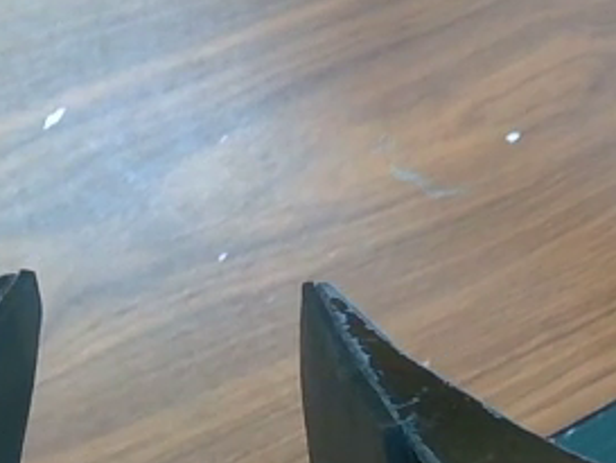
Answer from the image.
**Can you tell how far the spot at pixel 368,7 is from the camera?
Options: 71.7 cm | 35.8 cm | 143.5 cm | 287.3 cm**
35.8 cm

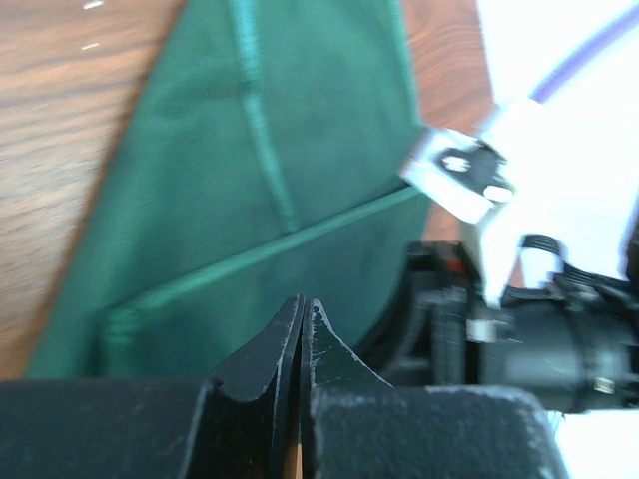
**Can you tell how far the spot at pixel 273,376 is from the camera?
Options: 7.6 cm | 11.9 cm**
7.6 cm

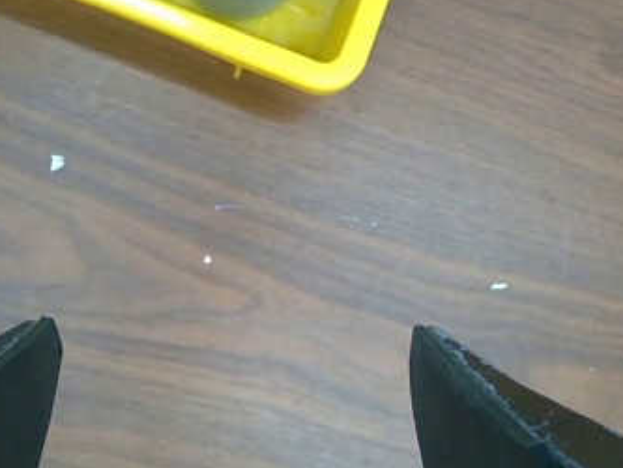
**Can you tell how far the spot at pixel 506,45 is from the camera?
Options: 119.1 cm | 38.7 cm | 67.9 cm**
38.7 cm

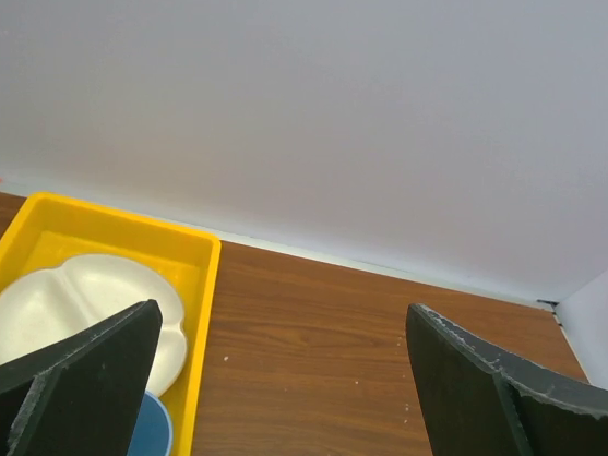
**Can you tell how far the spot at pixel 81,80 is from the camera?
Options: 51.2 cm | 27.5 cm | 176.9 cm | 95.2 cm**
51.2 cm

